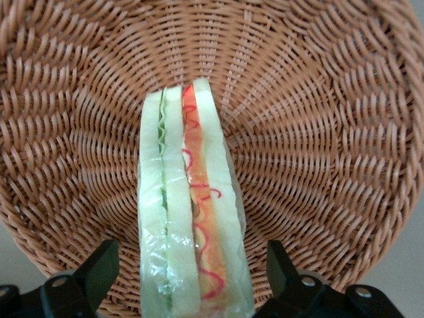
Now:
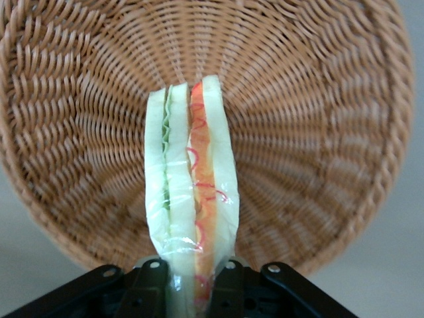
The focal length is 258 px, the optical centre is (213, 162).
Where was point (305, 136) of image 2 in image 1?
[315, 156]
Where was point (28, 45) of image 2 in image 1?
[19, 58]
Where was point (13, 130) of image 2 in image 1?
[0, 149]
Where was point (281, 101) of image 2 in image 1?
[289, 120]
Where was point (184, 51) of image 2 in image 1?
[188, 66]
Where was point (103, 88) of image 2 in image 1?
[100, 104]
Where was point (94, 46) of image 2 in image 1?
[92, 60]
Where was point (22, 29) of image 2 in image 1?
[14, 41]
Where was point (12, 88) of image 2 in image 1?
[1, 103]
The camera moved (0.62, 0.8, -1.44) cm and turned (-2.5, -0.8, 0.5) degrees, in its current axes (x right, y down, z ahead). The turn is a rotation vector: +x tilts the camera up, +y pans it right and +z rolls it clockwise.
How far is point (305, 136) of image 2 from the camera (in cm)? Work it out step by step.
Match in image 1: (315, 156)
Lens distortion: small
Without the rotation = (315, 156) rotated by (2.5, 0.8, -0.5) degrees = (319, 144)
Disparity in x = 319 - 305 = 14 px
Pixels from centre = 319 - 213 = 106 px
Depth = (focal length * move right - pixels from centre * move ahead) / disparity = (258 * 0.62 - 106 * (-1.44)) / 14 = (159.96 - (-152.64)) / 14 = 312.6 / 14 = 22.3 cm
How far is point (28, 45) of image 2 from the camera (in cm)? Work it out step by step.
Match in image 1: (19, 58)
Lens distortion: small
Without the rotation = (19, 58) rotated by (2.5, 0.8, -0.5) degrees = (20, 48)
Disparity in x = 20 - 28 = -8 px, too small to triangulate
Depth: about 17.2 cm
